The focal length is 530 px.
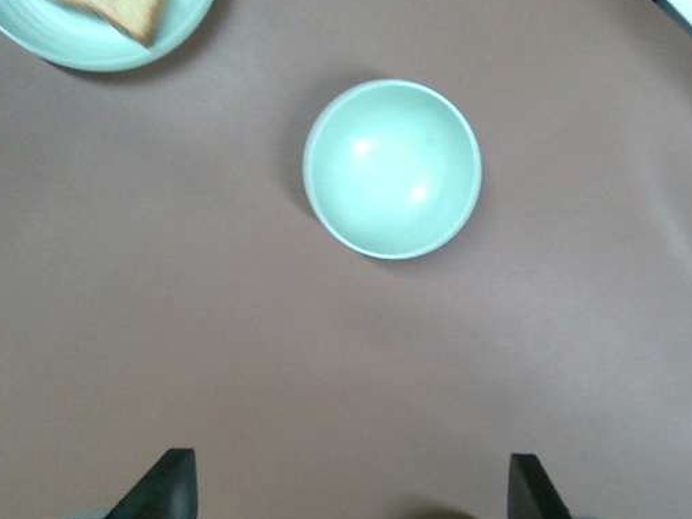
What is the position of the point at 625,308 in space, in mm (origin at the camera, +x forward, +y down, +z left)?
(487, 47, -268)

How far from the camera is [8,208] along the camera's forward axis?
1.516 feet

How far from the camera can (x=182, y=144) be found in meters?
0.459

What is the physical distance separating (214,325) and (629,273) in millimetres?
388

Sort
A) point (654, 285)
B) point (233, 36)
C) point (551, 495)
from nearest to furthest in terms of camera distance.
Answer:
point (551, 495)
point (233, 36)
point (654, 285)

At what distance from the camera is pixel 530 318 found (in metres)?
0.486

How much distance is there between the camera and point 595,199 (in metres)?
0.473

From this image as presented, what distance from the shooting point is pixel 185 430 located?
0.493 metres

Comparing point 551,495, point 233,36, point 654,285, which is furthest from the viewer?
point 654,285

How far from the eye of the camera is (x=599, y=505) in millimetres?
514

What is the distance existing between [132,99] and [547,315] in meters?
0.410

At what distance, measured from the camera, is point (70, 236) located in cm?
46.6

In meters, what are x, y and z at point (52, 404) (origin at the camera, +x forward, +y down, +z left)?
(0.487, 0.130, 0.261)

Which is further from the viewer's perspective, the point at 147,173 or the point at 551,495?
the point at 147,173

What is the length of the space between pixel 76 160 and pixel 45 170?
0.084ft

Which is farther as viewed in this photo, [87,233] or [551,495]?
[87,233]

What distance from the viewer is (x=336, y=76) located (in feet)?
1.493

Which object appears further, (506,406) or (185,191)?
(506,406)

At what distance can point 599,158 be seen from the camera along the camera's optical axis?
46.8cm

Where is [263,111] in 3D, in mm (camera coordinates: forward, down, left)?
(458, -124, 68)

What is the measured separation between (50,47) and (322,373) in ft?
1.127

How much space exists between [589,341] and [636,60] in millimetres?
259

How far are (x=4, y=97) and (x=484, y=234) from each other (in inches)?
16.28
